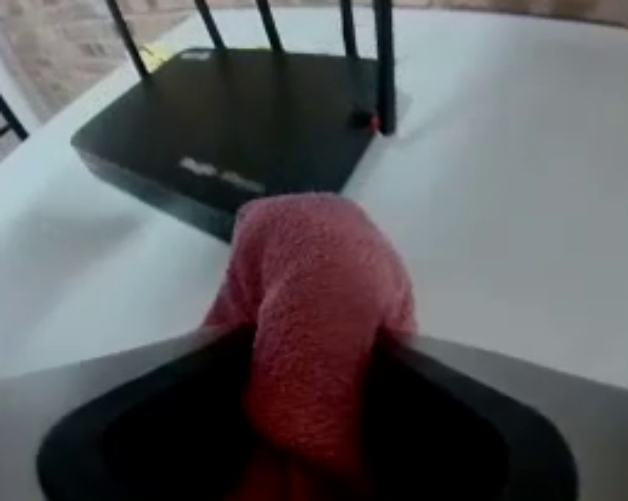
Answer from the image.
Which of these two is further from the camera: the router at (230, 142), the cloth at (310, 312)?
the router
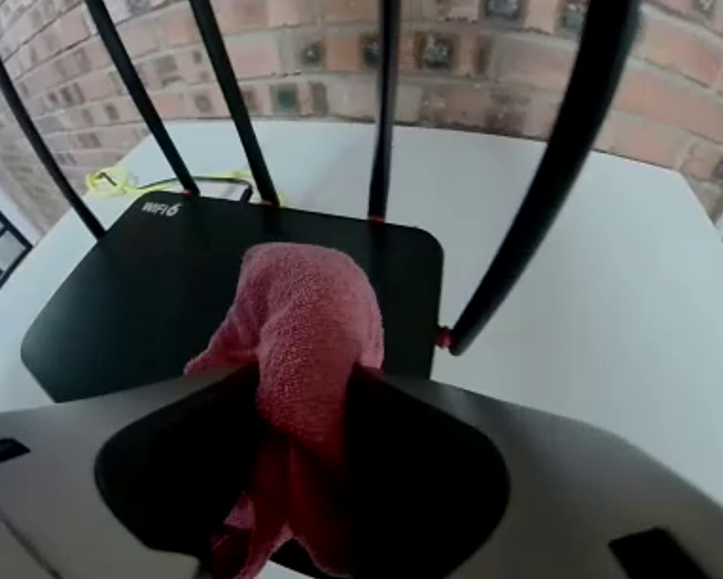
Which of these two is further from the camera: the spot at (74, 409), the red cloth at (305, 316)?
the red cloth at (305, 316)
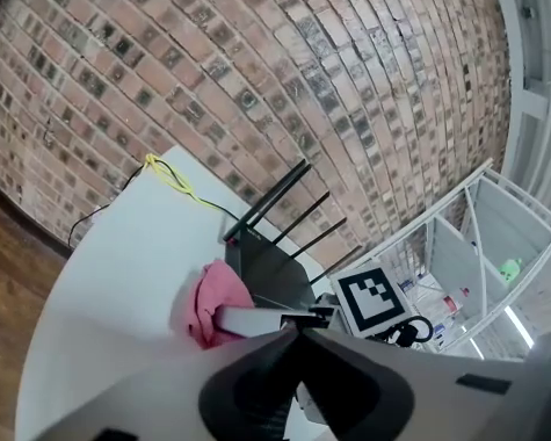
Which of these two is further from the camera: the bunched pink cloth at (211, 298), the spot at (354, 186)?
the spot at (354, 186)
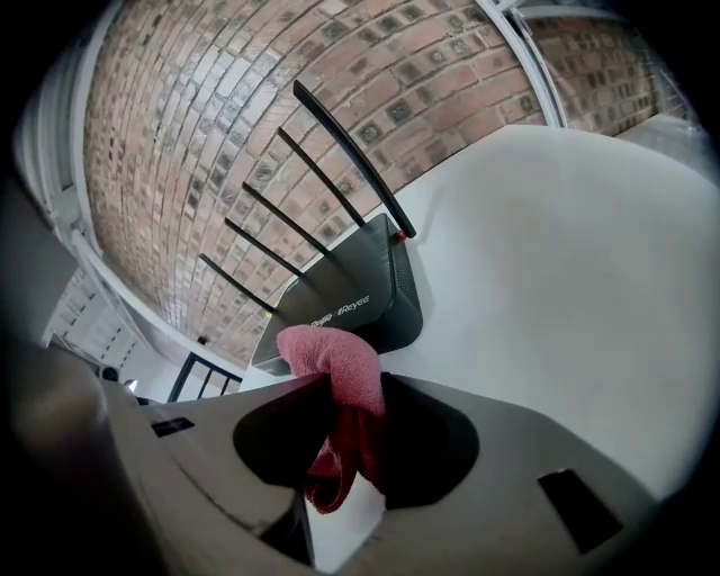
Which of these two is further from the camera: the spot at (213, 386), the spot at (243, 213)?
the spot at (213, 386)
